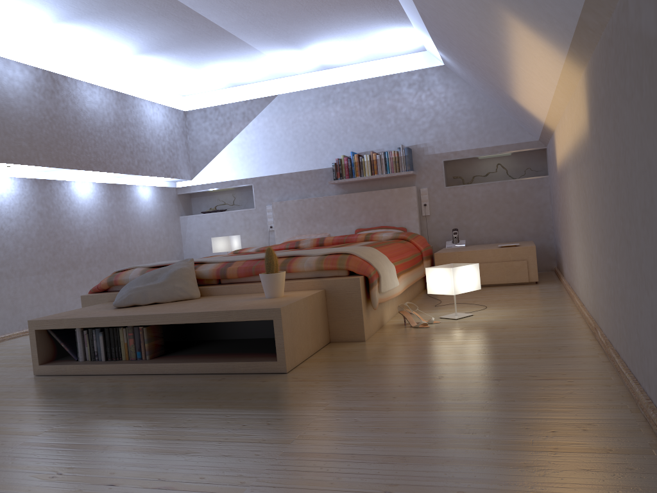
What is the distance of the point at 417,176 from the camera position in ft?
19.8

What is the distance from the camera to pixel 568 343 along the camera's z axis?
2.67m

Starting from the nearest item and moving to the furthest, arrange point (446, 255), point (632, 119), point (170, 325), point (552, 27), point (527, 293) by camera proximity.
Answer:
point (632, 119) < point (552, 27) < point (170, 325) < point (527, 293) < point (446, 255)

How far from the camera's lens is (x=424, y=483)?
1411mm

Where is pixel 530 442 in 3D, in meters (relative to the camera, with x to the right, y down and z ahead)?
(0.56, 0.55, 1.59)

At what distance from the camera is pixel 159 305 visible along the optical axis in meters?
3.21

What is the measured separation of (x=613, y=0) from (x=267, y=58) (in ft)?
14.4

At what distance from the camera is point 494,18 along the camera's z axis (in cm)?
287

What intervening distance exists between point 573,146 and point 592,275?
2.66 feet

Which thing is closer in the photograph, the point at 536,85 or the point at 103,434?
the point at 103,434

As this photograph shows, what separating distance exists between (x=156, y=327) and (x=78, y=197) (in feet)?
9.51

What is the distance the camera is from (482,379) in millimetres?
2232

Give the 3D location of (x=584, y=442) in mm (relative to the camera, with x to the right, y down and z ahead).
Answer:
(701, 536, 1555)

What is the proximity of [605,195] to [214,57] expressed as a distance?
4240mm

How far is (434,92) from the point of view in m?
5.93

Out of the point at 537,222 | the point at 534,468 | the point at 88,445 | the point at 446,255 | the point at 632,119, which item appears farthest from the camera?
the point at 537,222

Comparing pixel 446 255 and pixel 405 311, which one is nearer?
pixel 405 311

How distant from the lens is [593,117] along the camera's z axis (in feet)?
7.83

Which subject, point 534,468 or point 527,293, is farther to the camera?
point 527,293

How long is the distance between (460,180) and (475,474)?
16.6ft

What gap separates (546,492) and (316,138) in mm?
5394

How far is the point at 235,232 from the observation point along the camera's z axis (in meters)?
6.75

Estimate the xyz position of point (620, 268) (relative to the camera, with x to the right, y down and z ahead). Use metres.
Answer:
(1.04, 0.08, 2.03)
